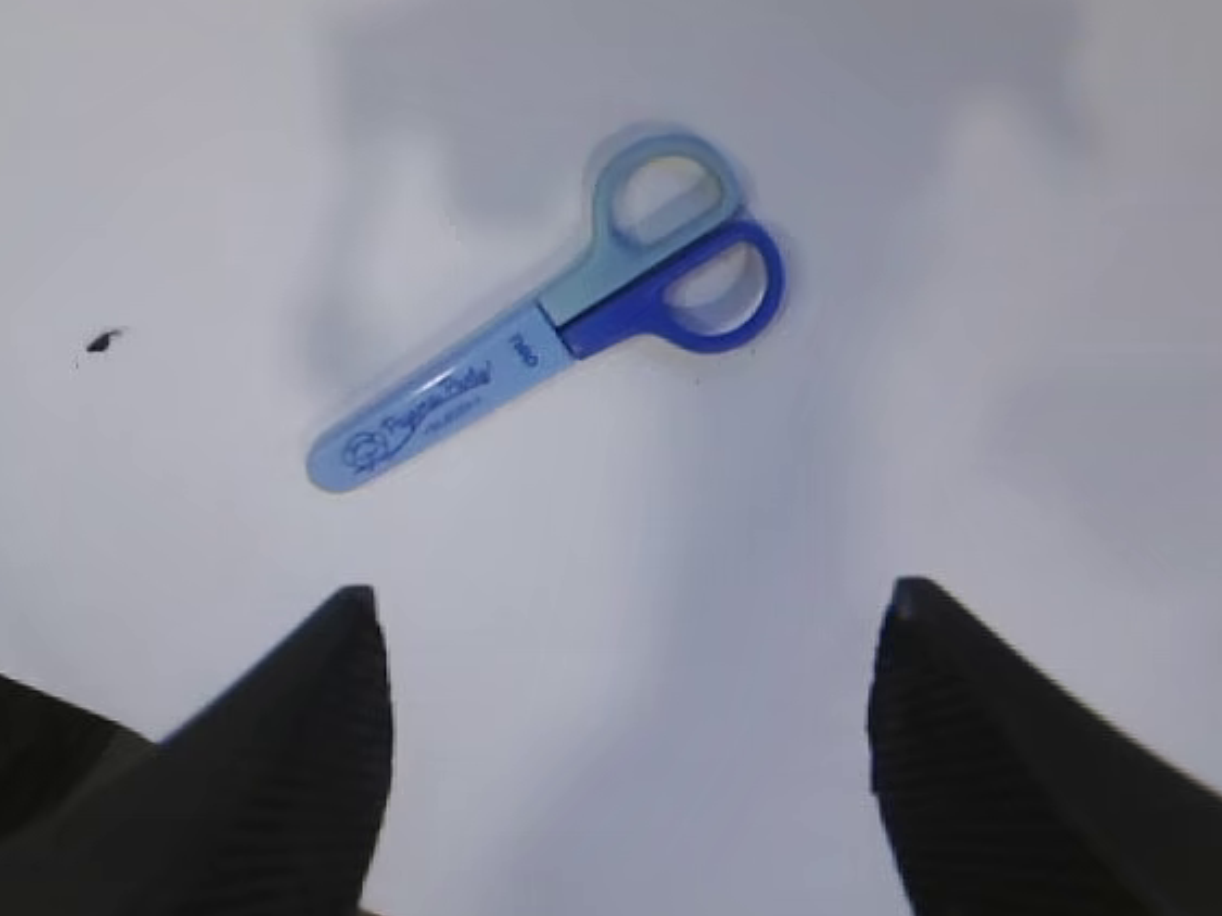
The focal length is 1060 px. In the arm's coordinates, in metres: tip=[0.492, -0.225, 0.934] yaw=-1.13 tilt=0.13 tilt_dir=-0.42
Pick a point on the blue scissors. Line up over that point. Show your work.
Blue scissors: at (550, 333)
Where the gripper would land: (562, 306)
Error right in the picture ≈ -0.003 m
Error up in the picture ≈ -0.005 m
Picture right, in the arm's axes = (cos(yaw), sin(yaw)) = (cos(-1.13), sin(-1.13)) = (0.427, -0.904)
Picture up, in the arm's axes = (-sin(yaw), cos(yaw)) = (0.904, 0.427)
Move = error right × picture right + error up × picture up = -0.003 × (0.427, -0.904) + (-0.005) × (0.904, 0.427) = (-0.006, 0.001) m
Goal = tip + move = (0.492, -0.225) + (-0.006, 0.001) = (0.486, -0.224) m
Length of the move = √((-0.006)² + 0.001²) = 0.006 m
Lined up already (within 0.02 m)? 0.006 < 0.02, so yes
